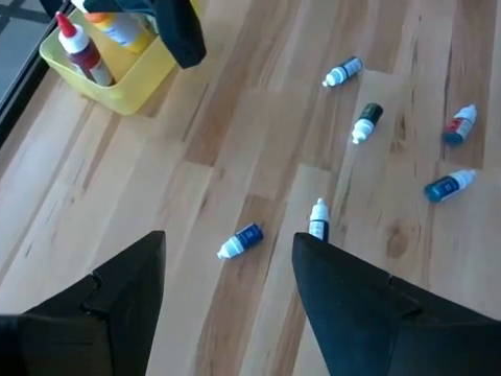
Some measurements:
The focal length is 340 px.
Would the centre of the photo get closer to the white-capped bottle at (x=351, y=66) if the white-capped bottle at (x=351, y=66) were nudged slightly rightward? Answer: No
Relative to the white-capped bottle at (x=351, y=66), is a rightward gripper move in the camera view a move toward or away from it? Answer: Toward
